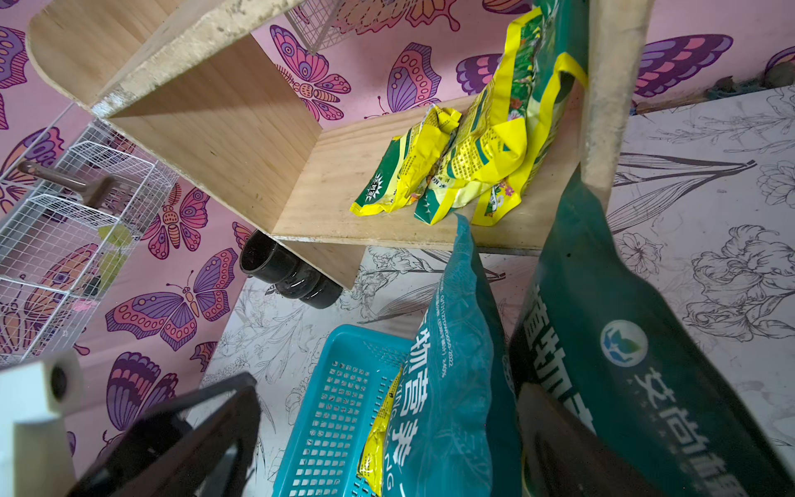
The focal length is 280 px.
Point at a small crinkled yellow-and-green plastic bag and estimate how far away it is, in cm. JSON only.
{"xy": [398, 182], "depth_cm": 25.3}
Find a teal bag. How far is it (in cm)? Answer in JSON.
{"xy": [454, 446], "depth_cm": 13.6}
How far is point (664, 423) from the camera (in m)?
0.105
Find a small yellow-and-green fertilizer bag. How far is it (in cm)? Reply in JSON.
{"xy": [487, 150], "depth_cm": 18.0}
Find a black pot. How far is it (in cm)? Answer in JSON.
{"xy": [269, 263], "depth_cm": 44.6}
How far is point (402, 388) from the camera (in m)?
0.228
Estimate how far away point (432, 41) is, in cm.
48.3
